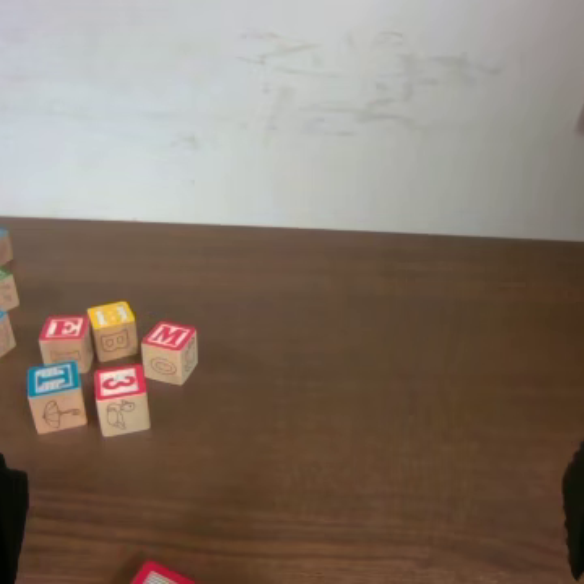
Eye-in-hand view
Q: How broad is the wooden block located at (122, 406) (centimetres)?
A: Somewhere near 3.0 centimetres.
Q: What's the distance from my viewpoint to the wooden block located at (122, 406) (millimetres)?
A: I'd say 322 millimetres.
